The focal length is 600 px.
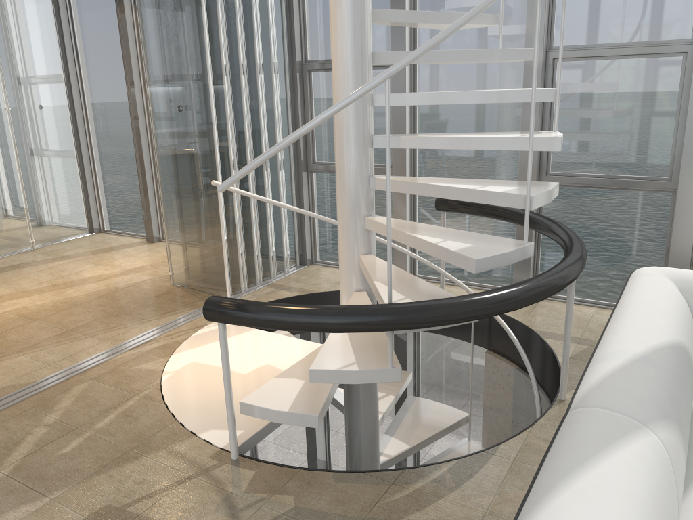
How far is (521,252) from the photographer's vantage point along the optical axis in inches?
95.9

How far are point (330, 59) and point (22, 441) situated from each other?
10.6 ft

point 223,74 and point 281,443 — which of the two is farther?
point 281,443

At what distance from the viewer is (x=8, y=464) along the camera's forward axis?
8.09 ft

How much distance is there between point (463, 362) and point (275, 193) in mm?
1965

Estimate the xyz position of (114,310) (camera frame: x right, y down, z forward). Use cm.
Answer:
(-161, 35, 415)

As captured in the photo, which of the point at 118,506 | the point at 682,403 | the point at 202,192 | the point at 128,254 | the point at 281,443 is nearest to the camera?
the point at 682,403

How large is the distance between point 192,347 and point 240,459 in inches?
47.7

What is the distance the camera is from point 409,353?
4.73 m

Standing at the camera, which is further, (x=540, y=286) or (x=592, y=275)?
(x=592, y=275)

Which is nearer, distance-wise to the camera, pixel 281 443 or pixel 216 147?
pixel 216 147

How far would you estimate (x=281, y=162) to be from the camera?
460 cm

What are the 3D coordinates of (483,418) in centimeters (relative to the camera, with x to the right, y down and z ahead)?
(95, 109, 415)

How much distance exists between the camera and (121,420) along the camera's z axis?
2770 millimetres

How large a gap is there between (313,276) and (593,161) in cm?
219

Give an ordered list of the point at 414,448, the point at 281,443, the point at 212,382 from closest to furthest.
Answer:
the point at 212,382 → the point at 414,448 → the point at 281,443

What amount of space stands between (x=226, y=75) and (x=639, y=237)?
2831 millimetres

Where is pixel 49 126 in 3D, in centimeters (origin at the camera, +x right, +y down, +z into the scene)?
(-288, -129, 582)

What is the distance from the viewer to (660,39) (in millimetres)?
3387

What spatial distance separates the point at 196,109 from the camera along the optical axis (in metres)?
3.99

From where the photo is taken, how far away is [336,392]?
148 inches

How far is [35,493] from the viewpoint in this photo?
2282mm

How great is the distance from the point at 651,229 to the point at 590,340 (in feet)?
2.70
